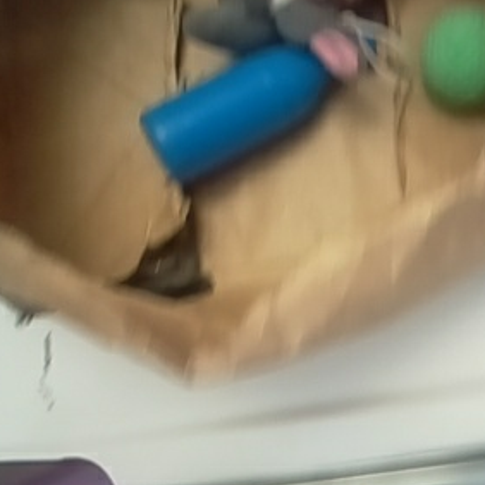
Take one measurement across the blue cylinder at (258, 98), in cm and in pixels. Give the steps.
Actual size ≈ 9.0 cm
Endpoints: (157, 154), (320, 65)
Size in pixels = √((320 − 157)² + (154 − 65)²) = 186 px
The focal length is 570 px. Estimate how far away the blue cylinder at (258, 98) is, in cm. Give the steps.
Distance from the camera = focal length × actual size / size in pixels = 570 × 9.0 / 186 = 27.6 cm
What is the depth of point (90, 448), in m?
0.289
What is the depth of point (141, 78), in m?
0.314
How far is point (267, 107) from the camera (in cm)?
27.2
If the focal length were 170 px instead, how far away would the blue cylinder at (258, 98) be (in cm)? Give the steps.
Distance from the camera = focal length × actual size / size in pixels = 170 × 9.0 / 186 = 8.2 cm
